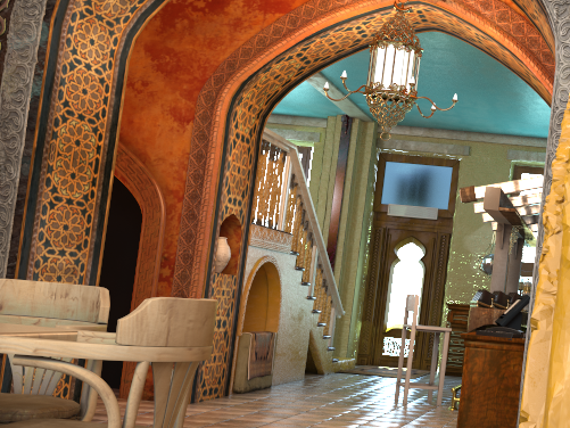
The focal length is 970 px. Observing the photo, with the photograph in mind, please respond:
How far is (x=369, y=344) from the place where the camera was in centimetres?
1813

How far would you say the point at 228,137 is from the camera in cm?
1097

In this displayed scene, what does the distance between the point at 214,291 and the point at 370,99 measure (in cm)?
283

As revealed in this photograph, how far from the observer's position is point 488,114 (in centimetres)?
1600

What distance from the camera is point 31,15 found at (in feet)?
25.4

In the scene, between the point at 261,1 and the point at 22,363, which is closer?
the point at 22,363

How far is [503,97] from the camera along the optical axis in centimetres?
1457

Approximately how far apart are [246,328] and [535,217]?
4.48 meters

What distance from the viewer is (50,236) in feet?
26.4

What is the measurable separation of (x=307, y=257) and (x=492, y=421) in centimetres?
782

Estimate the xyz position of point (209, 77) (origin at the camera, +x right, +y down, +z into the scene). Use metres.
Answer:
(-0.74, -1.40, 10.92)

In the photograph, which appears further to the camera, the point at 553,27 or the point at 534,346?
the point at 553,27

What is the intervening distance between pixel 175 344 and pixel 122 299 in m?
8.42

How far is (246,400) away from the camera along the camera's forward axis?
11271 millimetres

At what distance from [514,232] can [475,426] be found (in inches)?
281

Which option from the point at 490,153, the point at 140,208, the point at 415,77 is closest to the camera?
the point at 415,77

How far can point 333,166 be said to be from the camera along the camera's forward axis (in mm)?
17977

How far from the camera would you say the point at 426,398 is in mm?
12546

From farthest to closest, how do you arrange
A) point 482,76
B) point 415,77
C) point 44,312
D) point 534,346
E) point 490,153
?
point 490,153 > point 482,76 > point 415,77 > point 44,312 > point 534,346

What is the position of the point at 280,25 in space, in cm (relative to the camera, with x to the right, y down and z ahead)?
(-5, -195, 1074)

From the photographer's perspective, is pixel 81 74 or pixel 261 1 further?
pixel 261 1

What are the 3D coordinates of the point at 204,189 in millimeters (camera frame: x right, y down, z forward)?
(-775, -242, 10719)

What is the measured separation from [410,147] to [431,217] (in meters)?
1.36
